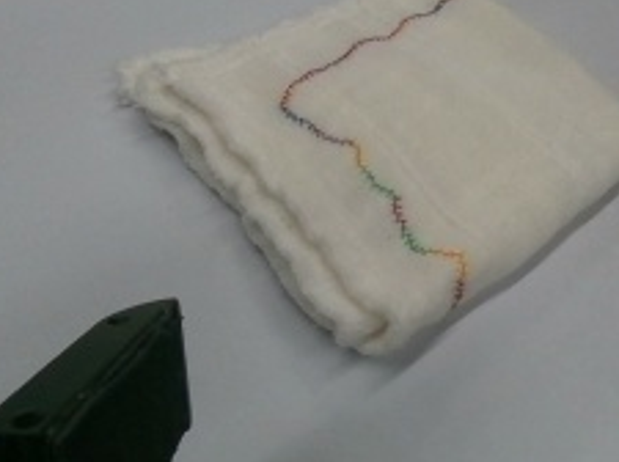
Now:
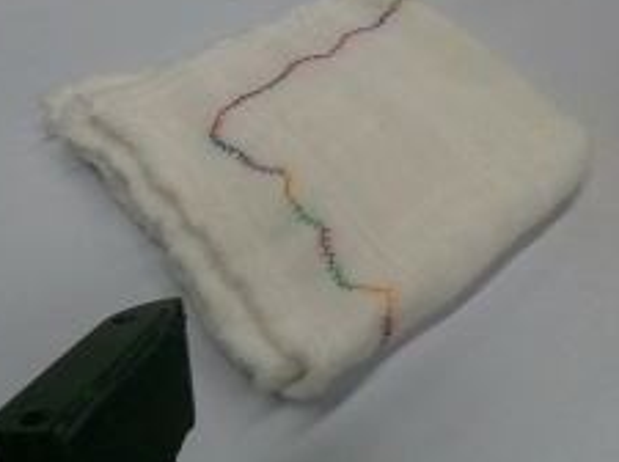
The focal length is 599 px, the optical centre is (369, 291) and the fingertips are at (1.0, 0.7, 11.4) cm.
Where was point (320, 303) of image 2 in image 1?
[395, 265]
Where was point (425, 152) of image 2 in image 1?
[487, 130]
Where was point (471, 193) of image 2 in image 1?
[534, 169]
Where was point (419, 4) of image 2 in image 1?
out of view
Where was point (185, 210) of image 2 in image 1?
[261, 174]
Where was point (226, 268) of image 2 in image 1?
[305, 228]
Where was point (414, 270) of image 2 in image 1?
[483, 238]
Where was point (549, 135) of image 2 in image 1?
[604, 119]
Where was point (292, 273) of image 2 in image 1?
[368, 236]
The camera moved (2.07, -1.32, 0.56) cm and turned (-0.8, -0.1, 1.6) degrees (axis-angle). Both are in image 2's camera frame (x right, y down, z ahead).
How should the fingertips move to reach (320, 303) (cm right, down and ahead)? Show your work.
Match in image 1: (395, 265)
Lens distortion: small
Without the rotation = (395, 265) rotated by (0.8, 0.1, -1.6) degrees = (395, 256)
Shift in x = 395 - 320 = 75 px
Pixels from centre = 395 - 369 = 26 px
Depth = (focal length * move right - pixels from centre * move ahead) / shift = (599 * 2.07 - 26 * 0.56) / 75 = (1239.93 - 14.56) / 75 = 1225.37 / 75 = 16.3 cm
Right of the camera = (x - centre x) * depth / focal length = (320 - 369) * 16.3 / 599 = -1.3 cm
Down from the camera = (y - centre y) * depth / focal length = (303 - 291) * 16.3 / 599 = 0.3 cm
From the fingertips = (right, down, depth) - fingertips = (-1.3, 0.3, 16.3) - (1.0, 0.7, 11.4) = (-2.3, -0.4, 4.9) cm
Is that point where the fingertips would close? no
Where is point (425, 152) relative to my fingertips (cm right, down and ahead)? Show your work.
Match in image 1: (487, 130)
Lens distortion: small
Without the rotation = (487, 130) rotated by (0.8, 0.1, -1.6) degrees = (484, 118)
Shift in x = 484 - 425 = 59 px
Pixels from centre = 484 - 369 = 115 px
Depth = (focal length * move right - pixels from centre * move ahead) / shift = (599 * 2.07 - 115 * 0.56) / 59 = (1239.93 - 64.4) / 59 = 1175.53 / 59 = 19.9 cm
Right of the camera = (x - centre x) * depth / focal length = (425 - 369) * 19.9 / 599 = 1.9 cm
Down from the camera = (y - centre y) * depth / focal length = (152 - 291) * 19.9 / 599 = -4.6 cm
From the fingertips = (right, down, depth) - fingertips = (1.9, -4.6, 19.9) - (1.0, 0.7, 11.4) = (0.9, -5.3, 8.5) cm
Is that point where the fingertips would close? no
